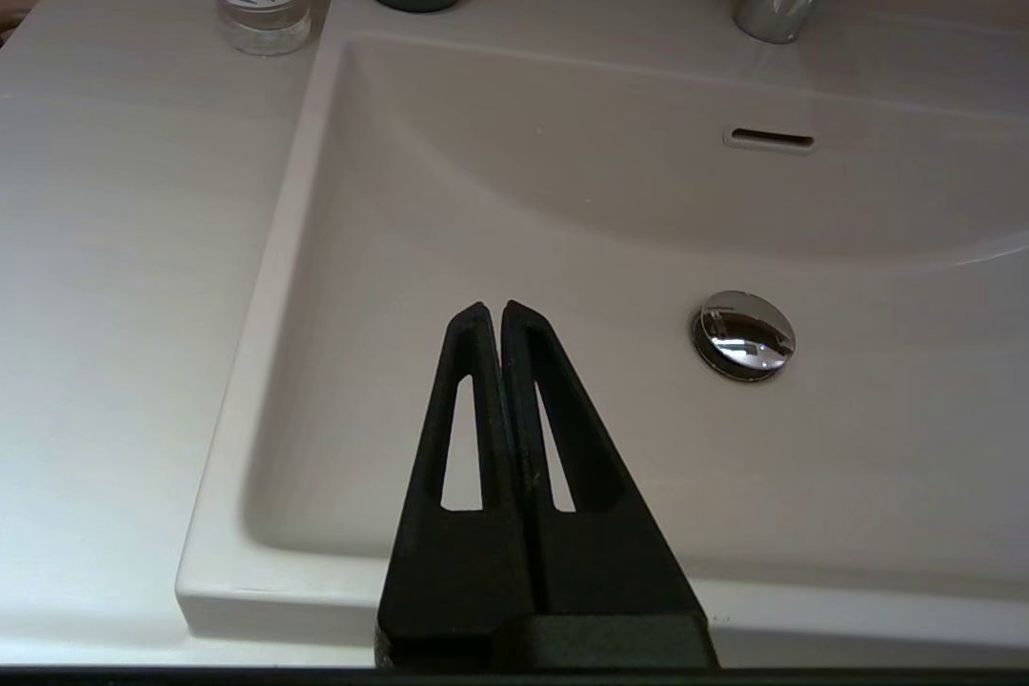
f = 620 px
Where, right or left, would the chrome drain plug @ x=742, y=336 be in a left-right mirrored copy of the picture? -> Left.
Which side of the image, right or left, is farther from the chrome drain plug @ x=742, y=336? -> Left.
